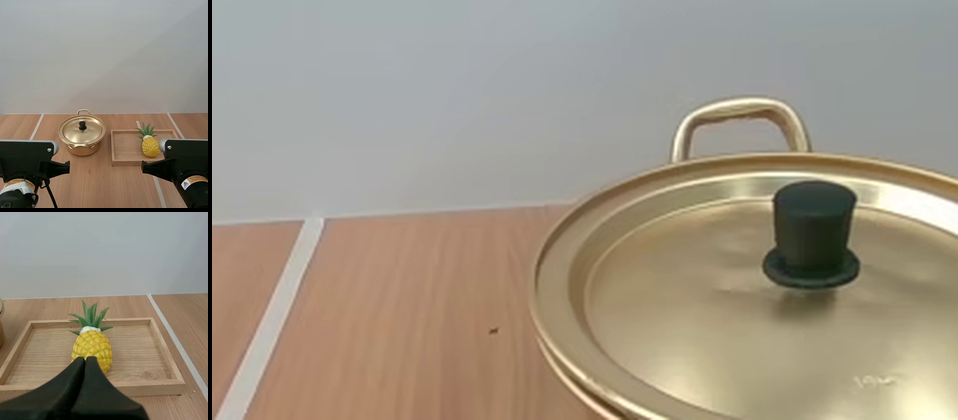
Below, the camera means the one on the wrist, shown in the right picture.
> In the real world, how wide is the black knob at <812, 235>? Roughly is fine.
2 centimetres
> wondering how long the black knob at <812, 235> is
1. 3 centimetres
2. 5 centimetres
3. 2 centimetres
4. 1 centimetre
1
